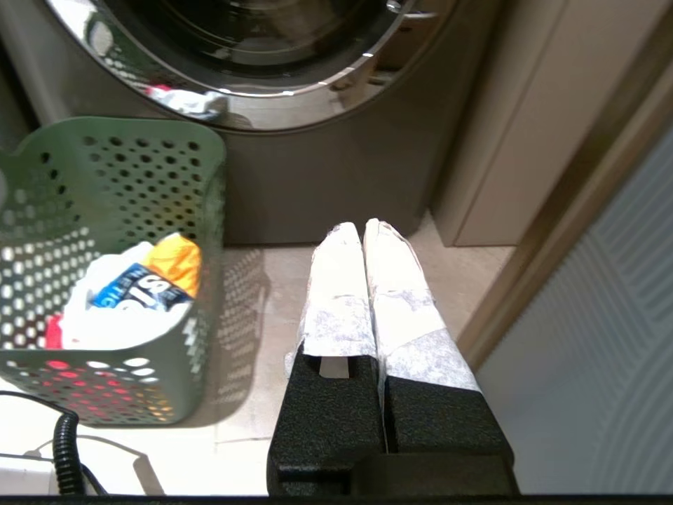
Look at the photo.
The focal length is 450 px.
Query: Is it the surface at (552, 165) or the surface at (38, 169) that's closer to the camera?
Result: surface at (38, 169)
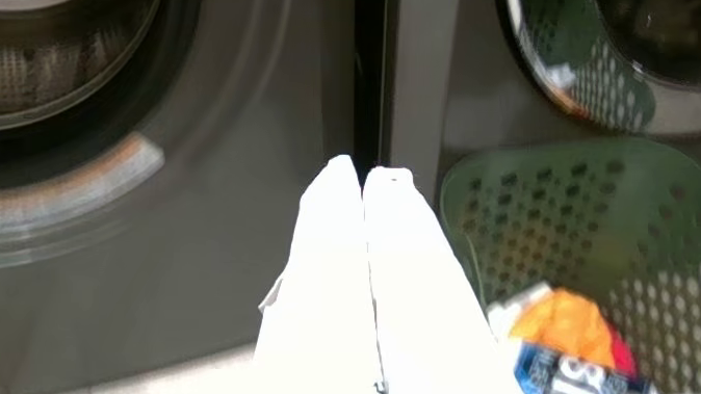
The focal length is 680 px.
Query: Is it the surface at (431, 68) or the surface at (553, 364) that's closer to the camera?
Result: surface at (431, 68)
